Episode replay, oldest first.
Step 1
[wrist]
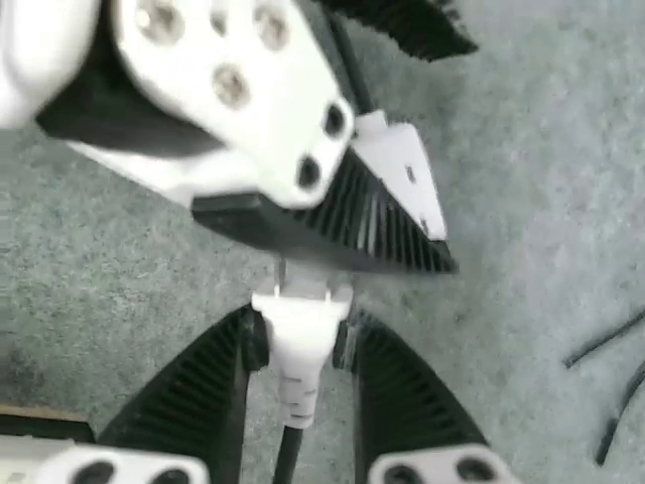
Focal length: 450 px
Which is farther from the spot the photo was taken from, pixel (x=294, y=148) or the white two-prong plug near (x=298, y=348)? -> The white two-prong plug near (x=298, y=348)
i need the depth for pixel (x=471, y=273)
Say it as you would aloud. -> Twenty-one centimetres
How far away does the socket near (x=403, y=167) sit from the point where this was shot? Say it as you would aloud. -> Seventeen centimetres
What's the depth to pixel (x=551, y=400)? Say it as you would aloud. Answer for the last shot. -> Twenty-four centimetres
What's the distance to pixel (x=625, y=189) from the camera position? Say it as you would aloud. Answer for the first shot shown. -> Twenty-two centimetres
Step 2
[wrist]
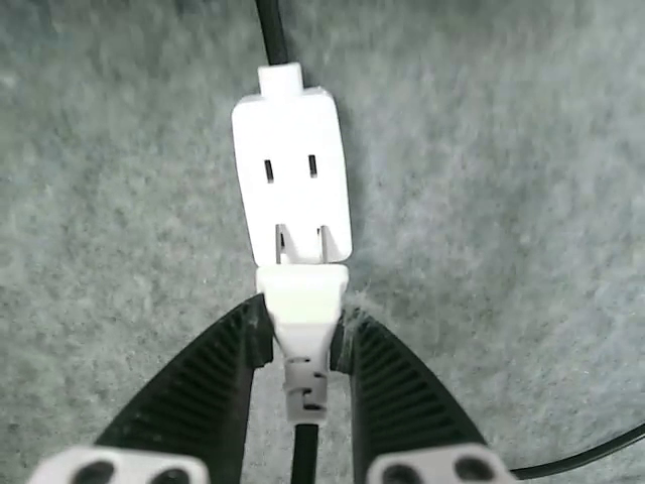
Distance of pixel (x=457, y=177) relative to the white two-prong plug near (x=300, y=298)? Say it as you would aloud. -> Seven centimetres
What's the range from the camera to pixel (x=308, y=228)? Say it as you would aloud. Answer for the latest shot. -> Fourteen centimetres
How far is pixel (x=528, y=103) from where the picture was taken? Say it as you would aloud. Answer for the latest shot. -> Fourteen centimetres
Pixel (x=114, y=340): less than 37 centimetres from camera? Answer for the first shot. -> Yes
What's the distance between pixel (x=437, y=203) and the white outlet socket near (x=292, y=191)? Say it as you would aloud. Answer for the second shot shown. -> Five centimetres
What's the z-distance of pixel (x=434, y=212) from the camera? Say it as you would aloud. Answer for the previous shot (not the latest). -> Eighteen centimetres
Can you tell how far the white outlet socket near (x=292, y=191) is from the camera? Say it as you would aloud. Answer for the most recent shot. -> Thirteen centimetres
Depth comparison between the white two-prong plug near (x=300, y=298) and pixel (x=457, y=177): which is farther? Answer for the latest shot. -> Pixel (x=457, y=177)
